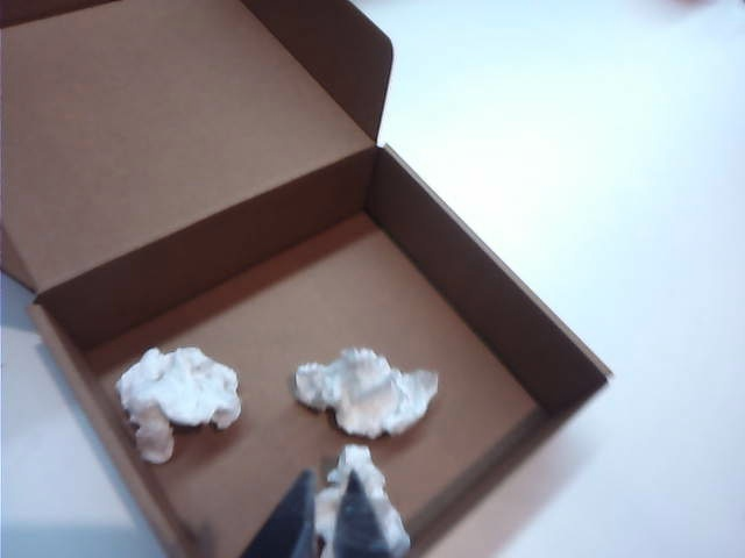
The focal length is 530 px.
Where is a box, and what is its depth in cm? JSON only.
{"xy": [203, 194], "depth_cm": 27.4}
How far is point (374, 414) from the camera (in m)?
0.272
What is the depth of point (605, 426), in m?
0.316
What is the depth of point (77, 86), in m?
0.296
